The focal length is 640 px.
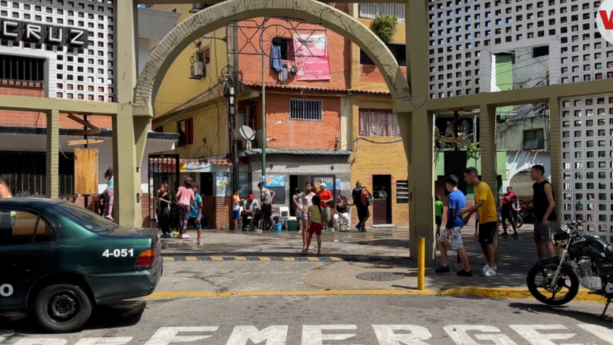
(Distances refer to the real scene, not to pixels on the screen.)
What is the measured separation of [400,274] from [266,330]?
4406mm

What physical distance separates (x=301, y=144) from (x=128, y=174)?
617 inches

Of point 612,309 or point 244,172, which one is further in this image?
point 244,172

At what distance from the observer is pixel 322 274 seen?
1060 centimetres

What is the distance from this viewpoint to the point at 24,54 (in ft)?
36.1

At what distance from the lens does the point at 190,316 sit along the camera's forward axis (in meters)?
7.54

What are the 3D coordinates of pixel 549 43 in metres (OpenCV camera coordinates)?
(4.23, -2.24, 11.04)

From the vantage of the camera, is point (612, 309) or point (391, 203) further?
point (391, 203)

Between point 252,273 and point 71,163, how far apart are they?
370 inches

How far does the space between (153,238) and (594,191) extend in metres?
7.37

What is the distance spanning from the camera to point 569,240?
308 inches

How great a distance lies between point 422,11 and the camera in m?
12.2

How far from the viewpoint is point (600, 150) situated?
10487 mm

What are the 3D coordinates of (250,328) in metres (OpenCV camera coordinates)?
(-0.60, 1.67, 6.79)

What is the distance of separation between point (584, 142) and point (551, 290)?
12.2 feet

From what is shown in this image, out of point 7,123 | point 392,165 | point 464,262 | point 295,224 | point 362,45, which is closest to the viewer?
point 464,262

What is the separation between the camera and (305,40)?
26.9 metres

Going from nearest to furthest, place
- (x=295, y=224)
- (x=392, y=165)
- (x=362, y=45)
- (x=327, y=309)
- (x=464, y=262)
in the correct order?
1. (x=327, y=309)
2. (x=464, y=262)
3. (x=362, y=45)
4. (x=295, y=224)
5. (x=392, y=165)

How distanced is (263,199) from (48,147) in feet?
44.8

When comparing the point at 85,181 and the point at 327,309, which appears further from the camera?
the point at 85,181

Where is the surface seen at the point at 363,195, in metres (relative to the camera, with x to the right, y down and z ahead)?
(2.07, 0.84, 23.03)

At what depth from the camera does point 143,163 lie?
20.5m

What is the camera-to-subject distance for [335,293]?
351 inches
